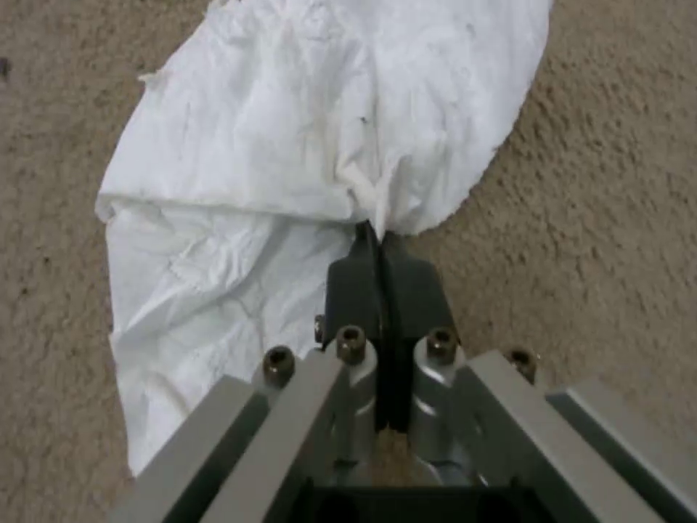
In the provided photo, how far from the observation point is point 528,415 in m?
0.070

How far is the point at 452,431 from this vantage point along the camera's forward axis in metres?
0.092

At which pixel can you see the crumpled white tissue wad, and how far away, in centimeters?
(305, 145), 12.4 centimeters

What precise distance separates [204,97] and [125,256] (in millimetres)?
49

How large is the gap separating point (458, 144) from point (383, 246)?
4.0 cm

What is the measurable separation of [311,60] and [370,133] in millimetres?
29

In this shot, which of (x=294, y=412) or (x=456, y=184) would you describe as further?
(x=456, y=184)

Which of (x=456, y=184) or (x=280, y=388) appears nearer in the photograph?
(x=280, y=388)

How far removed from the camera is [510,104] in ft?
0.427

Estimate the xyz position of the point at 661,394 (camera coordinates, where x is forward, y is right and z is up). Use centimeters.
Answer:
(11.9, 10.5, -3.3)

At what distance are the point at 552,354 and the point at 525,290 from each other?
0.71 inches

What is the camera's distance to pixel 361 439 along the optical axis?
0.097m

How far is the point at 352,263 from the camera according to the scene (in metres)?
0.117

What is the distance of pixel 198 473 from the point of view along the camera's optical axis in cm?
6.5

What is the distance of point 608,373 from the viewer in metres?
0.120

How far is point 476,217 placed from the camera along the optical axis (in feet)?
0.430

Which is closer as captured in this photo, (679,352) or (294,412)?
(294,412)

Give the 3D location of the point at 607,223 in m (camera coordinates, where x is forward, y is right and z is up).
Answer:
(0.132, 0.096, 0.011)
